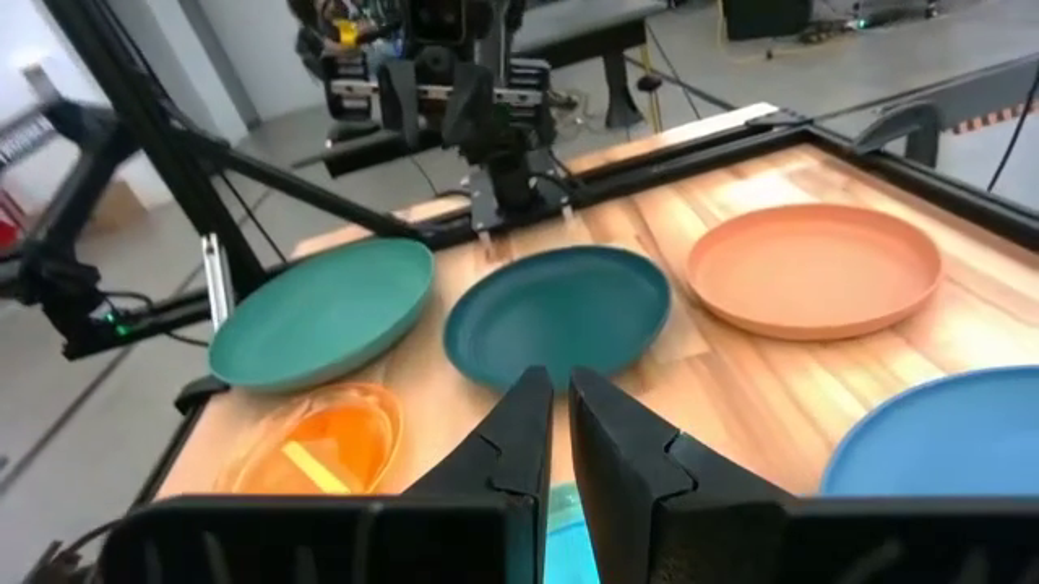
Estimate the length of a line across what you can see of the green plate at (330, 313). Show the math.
Real span ≈ 24.0 cm
Opposite edges: (218, 376), (432, 259)
Apparent span = √((432 - 218)² + (376 - 259)²) = 244 px
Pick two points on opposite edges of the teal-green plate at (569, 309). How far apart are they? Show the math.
Real span ≈ 19.8 cm
Opposite edges: (448, 357), (666, 282)
Apparent span = √((666 - 448)² + (357 - 282)²) = 231 px
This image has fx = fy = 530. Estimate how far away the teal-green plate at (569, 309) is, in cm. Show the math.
Distance = focal length × real span / apparent span = 530 × 19.8 / 231 = 45.4 cm
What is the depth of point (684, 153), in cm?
68.7
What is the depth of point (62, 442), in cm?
212.0
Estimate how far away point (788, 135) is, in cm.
64.9
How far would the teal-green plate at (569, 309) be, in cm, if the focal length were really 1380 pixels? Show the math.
Distance = focal length × real span / apparent span = 1380 × 19.8 / 231 = 118.3 cm
